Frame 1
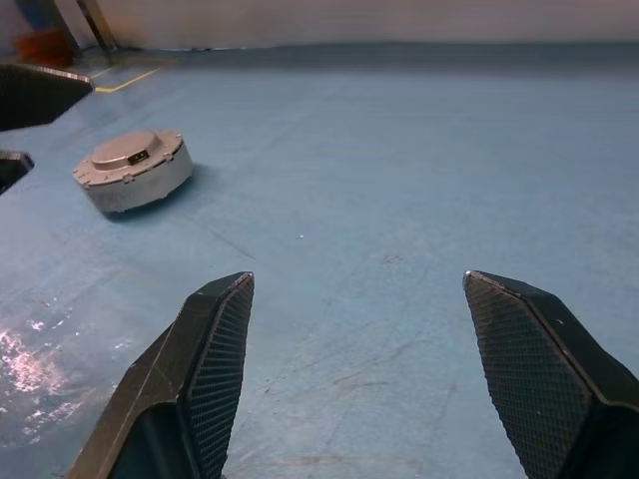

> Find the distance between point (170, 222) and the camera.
0.330 m
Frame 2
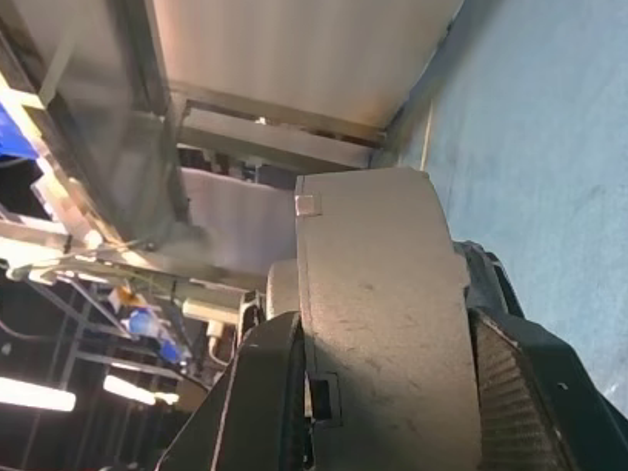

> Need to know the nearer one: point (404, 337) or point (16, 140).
point (404, 337)
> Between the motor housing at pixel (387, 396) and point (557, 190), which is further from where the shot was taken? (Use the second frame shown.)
point (557, 190)
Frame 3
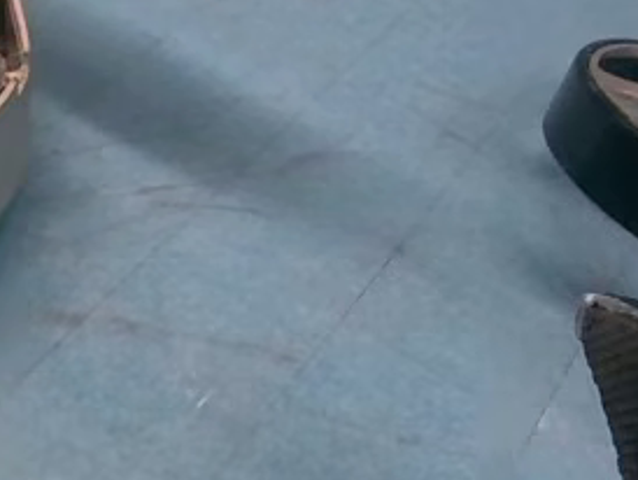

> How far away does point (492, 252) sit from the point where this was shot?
0.200 m
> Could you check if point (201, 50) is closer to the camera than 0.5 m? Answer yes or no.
yes
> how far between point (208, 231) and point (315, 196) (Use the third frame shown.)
0.026 m
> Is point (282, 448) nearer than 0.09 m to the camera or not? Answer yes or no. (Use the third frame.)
no
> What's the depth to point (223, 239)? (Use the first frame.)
0.296 m
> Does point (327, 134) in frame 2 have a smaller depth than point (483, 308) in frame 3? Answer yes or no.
no
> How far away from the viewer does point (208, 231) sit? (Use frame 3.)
0.186 m
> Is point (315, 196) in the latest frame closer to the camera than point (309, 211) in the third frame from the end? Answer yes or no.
yes
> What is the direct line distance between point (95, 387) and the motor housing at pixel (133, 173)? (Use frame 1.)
0.175 m
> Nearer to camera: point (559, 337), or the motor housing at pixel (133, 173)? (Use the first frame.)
point (559, 337)
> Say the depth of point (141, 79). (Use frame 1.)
0.756 m
